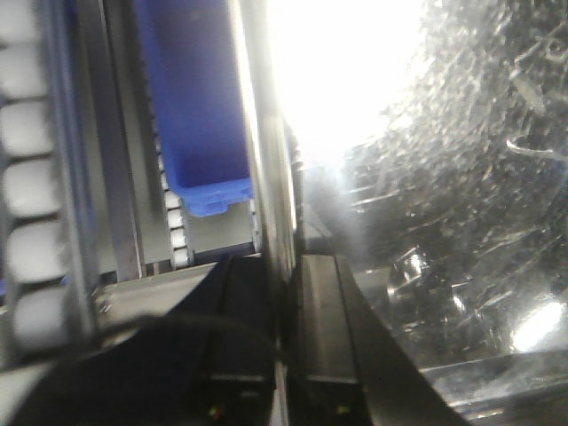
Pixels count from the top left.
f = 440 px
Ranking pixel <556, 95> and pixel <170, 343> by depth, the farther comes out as pixel <556, 95>.
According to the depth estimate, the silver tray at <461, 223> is 28 centimeters from the camera.
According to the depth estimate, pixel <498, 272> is 29 centimeters from the camera.
